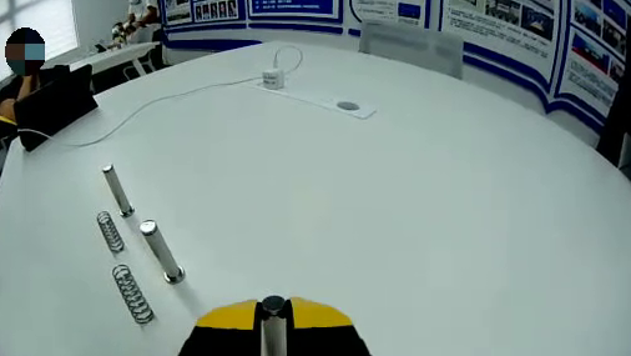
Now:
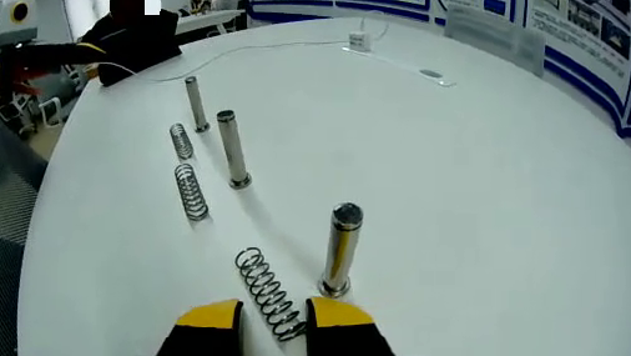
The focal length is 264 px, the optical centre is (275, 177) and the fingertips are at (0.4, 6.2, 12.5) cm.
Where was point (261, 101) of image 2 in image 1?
[180, 161]
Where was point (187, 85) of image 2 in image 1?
[105, 172]
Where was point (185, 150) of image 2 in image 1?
[115, 241]
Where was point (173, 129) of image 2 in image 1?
[100, 216]
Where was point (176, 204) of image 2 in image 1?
[120, 304]
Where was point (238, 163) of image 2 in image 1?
[169, 260]
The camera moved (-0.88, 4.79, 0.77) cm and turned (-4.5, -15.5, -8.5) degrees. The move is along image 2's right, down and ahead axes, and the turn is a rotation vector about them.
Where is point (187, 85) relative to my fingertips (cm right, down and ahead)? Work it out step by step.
Match in image 1: (105, 172)
Lens distortion: too large to triangulate
Estimated depth ≈ 23.2 cm
Right of the camera ≈ -8.5 cm
Down from the camera ≈ -8.8 cm
Offset = (right, down, depth) - fingertips = (-8.5, -8.8, 23.2) - (0.4, 6.2, 12.5) = (-8.9, -15.0, 10.7) cm
Would closing now pinch that exact spot? no
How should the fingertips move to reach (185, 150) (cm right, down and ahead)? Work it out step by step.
Match in image 1: (115, 241)
Lens distortion: too large to triangulate
Estimated depth ≈ 22.7 cm
Right of the camera ≈ -8.2 cm
Down from the camera ≈ -2.4 cm
Offset = (right, down, depth) - fingertips = (-8.2, -2.4, 22.7) - (0.4, 6.2, 12.5) = (-8.6, -8.6, 10.2) cm
Would closing now pinch that exact spot? no
